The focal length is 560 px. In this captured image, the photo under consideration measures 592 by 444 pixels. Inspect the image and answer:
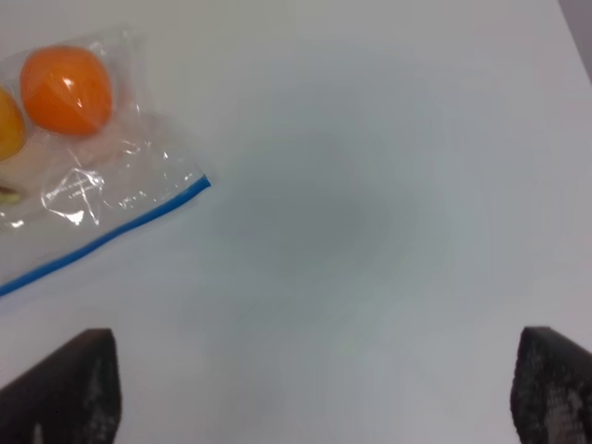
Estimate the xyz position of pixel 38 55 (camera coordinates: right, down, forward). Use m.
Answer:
(-0.204, -0.132, 0.448)

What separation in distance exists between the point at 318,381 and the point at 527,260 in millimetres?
181

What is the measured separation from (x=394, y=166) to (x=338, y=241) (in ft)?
0.282

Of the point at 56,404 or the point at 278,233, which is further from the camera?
the point at 278,233

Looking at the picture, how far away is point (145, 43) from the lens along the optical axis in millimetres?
550

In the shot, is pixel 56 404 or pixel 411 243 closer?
pixel 56 404

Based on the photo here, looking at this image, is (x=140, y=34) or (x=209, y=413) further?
(x=140, y=34)

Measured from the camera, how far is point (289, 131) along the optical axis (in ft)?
1.613

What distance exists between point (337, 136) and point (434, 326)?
0.183 m

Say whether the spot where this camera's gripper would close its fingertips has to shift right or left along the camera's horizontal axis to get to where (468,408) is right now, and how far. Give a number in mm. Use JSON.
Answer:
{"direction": "right", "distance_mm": 109}

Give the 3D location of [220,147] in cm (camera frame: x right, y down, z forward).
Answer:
(-6.7, -6.5, 48.6)

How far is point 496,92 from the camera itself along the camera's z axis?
1.661 ft

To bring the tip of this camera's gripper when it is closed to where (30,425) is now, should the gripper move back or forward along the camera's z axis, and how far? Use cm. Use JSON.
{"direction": "back", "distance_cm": 2.9}

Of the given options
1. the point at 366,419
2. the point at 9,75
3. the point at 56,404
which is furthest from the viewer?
the point at 9,75

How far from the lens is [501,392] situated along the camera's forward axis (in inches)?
14.72

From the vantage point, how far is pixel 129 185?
0.470 meters

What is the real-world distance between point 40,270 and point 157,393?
0.137 metres

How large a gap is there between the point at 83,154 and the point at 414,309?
0.993 feet

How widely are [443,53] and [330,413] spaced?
346 mm

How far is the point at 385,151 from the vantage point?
1.570 ft

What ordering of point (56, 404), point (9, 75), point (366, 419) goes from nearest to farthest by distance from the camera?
point (56, 404), point (366, 419), point (9, 75)

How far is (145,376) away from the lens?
0.392m

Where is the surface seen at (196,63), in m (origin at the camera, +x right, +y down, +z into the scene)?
(-0.096, -0.151, 0.536)

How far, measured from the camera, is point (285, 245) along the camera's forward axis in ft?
1.432

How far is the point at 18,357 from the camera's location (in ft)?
1.319

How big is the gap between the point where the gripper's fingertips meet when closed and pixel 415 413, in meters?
0.277

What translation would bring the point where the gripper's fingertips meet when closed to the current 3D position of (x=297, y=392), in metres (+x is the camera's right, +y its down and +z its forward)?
(-0.003, 0.084, 0.260)
